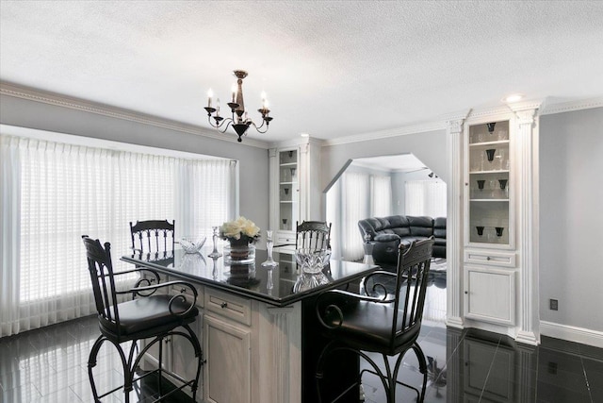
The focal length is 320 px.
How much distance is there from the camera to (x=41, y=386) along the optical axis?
2.43 metres

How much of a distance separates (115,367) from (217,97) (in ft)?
8.42

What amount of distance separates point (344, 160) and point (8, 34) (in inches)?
157

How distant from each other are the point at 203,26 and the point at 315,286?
1651 millimetres

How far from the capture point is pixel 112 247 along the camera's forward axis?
14.0 feet

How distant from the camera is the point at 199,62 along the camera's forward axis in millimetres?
2404

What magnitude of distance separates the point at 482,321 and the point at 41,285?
497cm

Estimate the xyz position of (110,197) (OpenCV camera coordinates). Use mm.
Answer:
(-2470, -49, 4188)

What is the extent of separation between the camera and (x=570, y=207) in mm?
3373

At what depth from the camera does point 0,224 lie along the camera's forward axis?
3.33 metres

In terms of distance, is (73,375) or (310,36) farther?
(73,375)

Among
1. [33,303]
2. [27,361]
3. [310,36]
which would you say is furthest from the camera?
[33,303]

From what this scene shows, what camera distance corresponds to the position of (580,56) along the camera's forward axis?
2.28 m

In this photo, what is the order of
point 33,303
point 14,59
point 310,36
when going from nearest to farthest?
1. point 310,36
2. point 14,59
3. point 33,303

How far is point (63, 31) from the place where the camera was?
1979mm

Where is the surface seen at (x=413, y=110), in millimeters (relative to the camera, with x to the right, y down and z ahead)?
(1251, -1014, 3625)

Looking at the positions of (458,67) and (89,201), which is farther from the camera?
(89,201)

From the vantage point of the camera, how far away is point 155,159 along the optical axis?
15.1ft

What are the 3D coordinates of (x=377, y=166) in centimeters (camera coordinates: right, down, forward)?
(209, -96, 891)

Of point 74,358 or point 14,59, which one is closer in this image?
point 14,59

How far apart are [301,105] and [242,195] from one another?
2237 millimetres

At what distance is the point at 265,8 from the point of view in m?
1.73

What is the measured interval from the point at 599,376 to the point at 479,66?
8.83ft
